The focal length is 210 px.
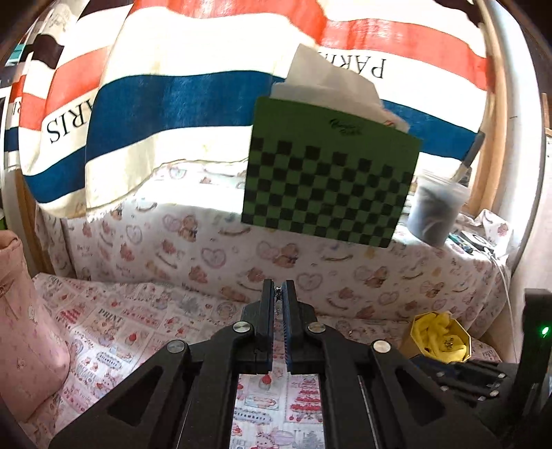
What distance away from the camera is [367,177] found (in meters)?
0.191

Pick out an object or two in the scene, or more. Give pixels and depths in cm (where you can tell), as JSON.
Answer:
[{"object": "thin silver chain", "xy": [277, 294]}, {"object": "pink cushion", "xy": [24, 318]}, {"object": "green checkered tissue box", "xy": [328, 183], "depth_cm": 19.8}, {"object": "plastic tub", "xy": [436, 214], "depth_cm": 24.4}]

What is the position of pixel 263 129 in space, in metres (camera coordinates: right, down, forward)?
(-0.010, -0.093, 0.180)

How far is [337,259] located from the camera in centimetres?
26.1

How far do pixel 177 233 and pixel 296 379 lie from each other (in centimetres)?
23.9

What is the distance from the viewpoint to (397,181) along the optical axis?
0.620 feet

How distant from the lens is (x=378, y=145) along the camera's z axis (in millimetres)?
175

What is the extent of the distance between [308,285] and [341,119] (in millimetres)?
211

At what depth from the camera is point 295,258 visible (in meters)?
0.265

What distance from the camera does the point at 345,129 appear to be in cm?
17.2

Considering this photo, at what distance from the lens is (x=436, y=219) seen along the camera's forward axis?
24.6 cm

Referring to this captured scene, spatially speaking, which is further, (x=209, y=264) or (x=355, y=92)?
(x=209, y=264)

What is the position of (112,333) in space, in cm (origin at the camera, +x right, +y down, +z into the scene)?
(-21.5, 13.6, 19.6)

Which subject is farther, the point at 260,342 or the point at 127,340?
the point at 127,340

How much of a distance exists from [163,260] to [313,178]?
0.246 metres

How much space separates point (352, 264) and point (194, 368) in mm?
240

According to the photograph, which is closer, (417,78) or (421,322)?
(417,78)

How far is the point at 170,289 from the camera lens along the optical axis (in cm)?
29.6
